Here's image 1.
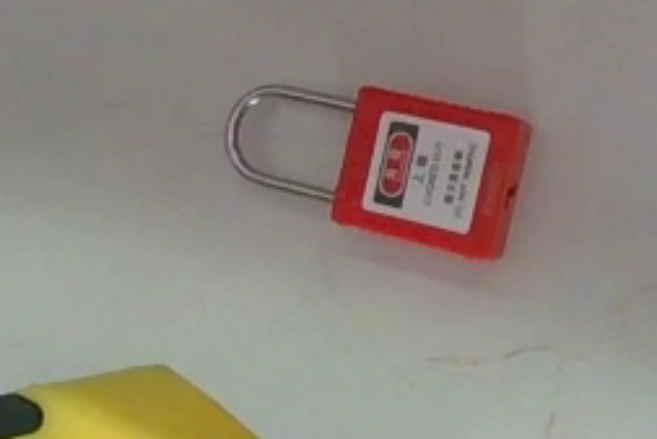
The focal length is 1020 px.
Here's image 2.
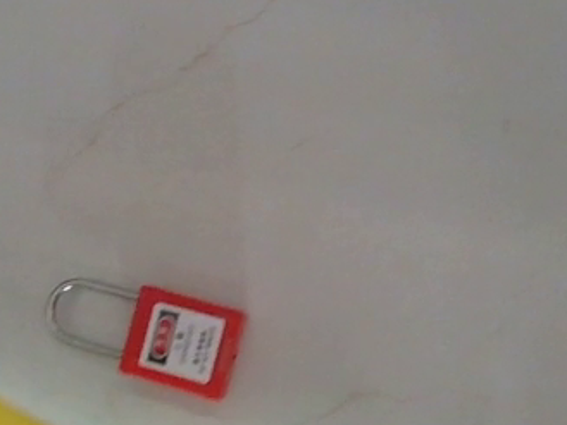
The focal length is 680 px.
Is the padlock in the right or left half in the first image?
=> right
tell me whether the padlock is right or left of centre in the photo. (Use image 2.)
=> left
